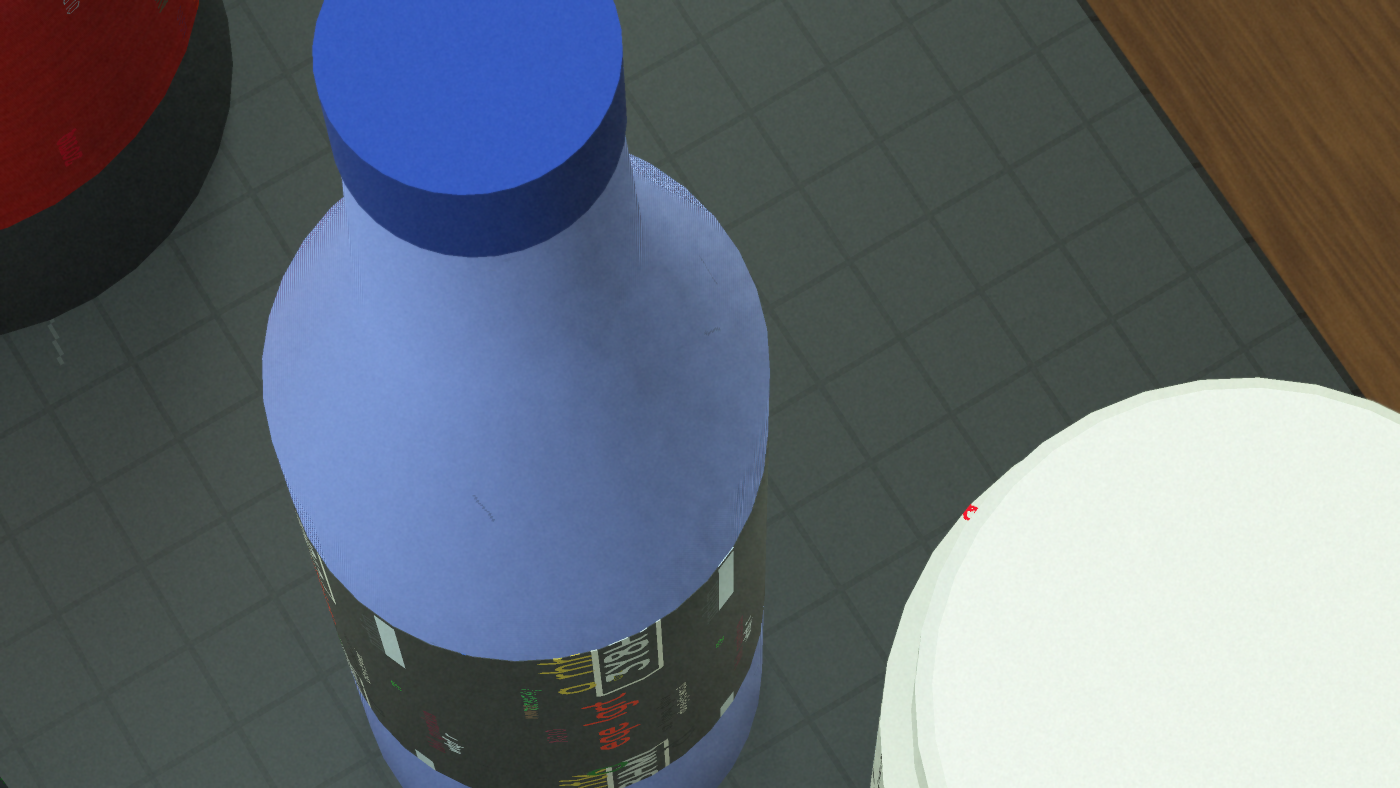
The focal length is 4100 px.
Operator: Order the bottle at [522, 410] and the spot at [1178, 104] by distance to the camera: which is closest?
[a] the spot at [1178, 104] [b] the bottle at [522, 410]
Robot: b
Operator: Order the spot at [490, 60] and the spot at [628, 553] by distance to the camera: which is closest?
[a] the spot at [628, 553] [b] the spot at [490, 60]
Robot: b
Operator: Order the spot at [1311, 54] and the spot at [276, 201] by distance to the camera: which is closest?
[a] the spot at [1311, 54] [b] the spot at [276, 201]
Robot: b
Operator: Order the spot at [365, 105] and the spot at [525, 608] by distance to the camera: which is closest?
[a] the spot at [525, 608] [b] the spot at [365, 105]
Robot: b
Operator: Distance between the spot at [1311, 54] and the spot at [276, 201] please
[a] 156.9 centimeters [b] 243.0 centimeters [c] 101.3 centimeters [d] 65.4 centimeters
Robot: c
